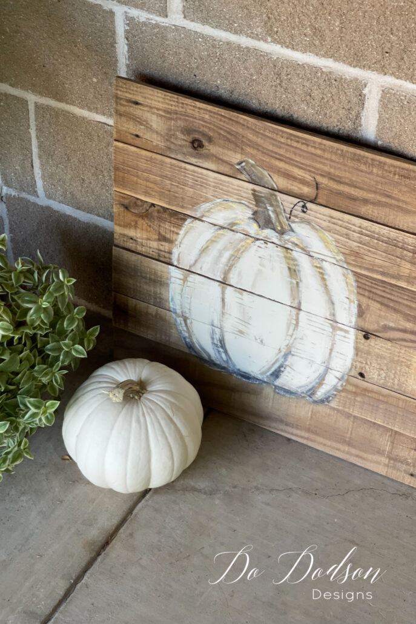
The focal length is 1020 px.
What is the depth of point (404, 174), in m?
1.505
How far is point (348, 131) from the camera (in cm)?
156.5
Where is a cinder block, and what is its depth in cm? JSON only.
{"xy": [244, 77], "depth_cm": 160.2}
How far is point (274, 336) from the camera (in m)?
1.718
